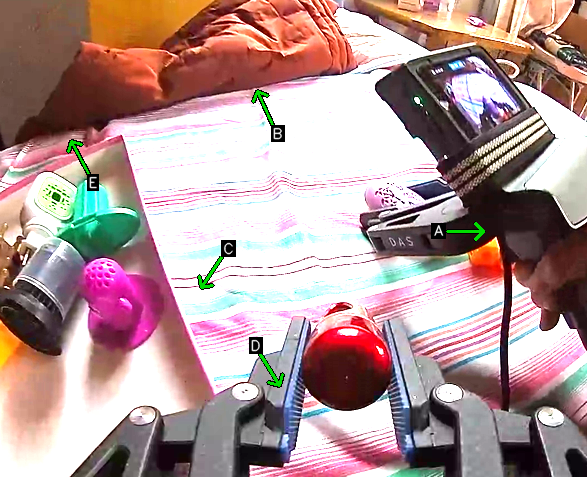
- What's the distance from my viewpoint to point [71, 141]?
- 36.8 centimetres
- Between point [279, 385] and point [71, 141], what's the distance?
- 44.0 centimetres
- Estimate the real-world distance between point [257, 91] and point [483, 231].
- 38.1 centimetres
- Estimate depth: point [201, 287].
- 22.5 centimetres
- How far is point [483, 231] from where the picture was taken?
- 14.7 centimetres
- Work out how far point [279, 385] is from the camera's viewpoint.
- 8.1 centimetres
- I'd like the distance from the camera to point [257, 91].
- 43.8 centimetres
